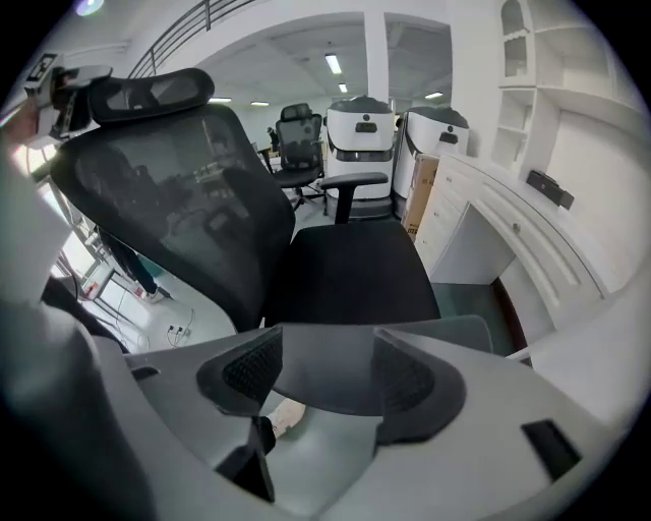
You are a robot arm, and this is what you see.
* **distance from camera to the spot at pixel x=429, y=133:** 34.5 in
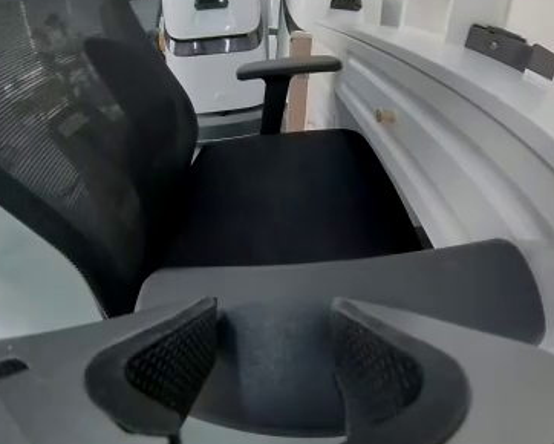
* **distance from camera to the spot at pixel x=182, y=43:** 36.8 in
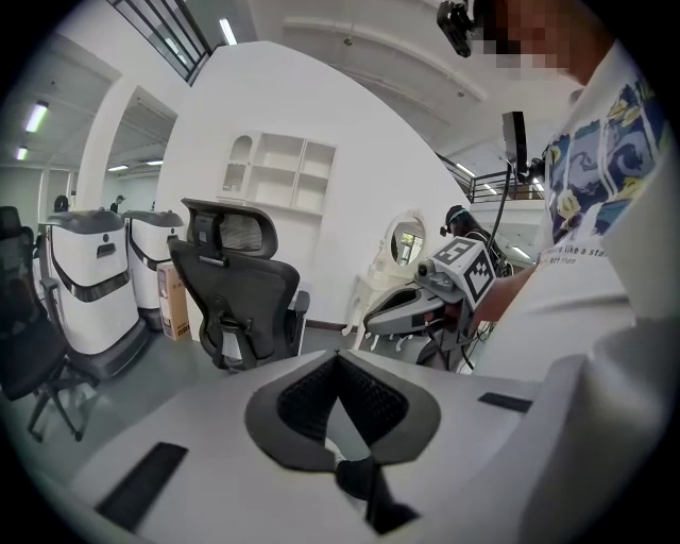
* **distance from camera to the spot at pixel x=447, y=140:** 142.1 in
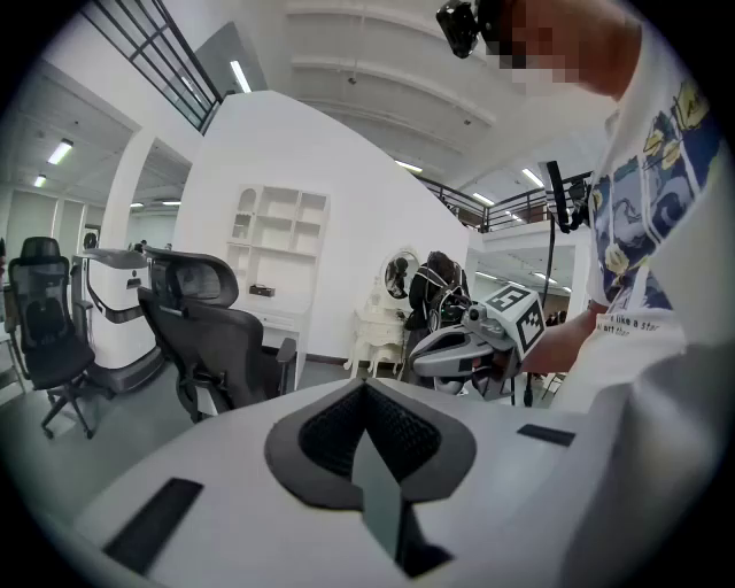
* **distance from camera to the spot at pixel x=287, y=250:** 67.7 in
